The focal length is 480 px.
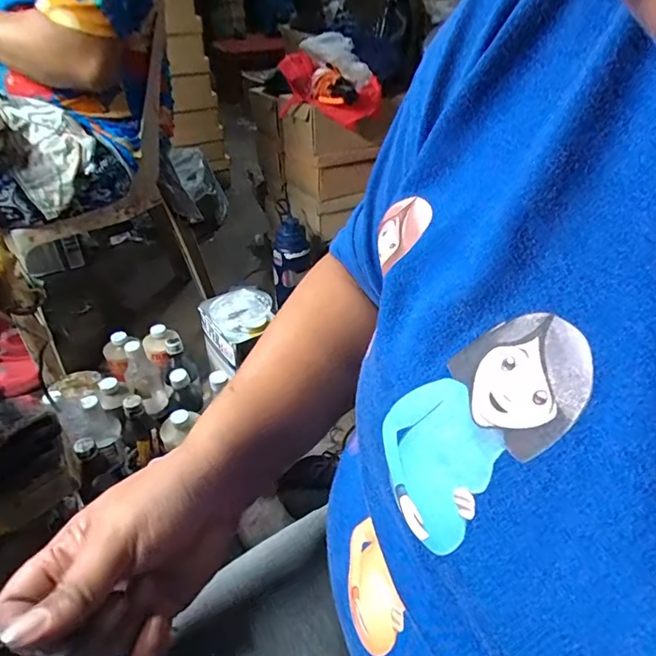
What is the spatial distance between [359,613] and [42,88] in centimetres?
88.7

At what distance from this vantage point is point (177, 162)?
1601 mm

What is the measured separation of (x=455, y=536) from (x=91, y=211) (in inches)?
36.07

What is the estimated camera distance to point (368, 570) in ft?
0.717

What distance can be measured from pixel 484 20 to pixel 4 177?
82.1cm

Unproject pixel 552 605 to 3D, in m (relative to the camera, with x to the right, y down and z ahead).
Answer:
(0.063, 0.078, 0.135)

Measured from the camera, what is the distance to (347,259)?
13.47 inches

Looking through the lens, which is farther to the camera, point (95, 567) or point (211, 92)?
point (211, 92)

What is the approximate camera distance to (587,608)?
12.9cm

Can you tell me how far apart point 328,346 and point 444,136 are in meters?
0.157

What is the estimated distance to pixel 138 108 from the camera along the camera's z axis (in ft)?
2.904

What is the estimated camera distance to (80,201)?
856mm

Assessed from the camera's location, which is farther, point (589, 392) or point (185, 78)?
point (185, 78)

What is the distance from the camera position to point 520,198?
17.7 cm

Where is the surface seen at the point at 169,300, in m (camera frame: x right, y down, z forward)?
(-0.438, -0.075, 1.334)

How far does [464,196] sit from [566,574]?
0.139 metres

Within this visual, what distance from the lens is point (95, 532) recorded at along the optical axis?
23.5cm

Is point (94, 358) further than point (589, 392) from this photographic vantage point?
Yes

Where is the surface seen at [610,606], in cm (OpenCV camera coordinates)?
(7.4, 7.3, 12.6)

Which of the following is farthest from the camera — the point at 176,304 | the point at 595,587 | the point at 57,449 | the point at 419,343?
the point at 176,304

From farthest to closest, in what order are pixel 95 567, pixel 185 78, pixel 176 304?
pixel 185 78
pixel 176 304
pixel 95 567

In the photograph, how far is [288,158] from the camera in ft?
3.813

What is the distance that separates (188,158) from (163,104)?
727 mm
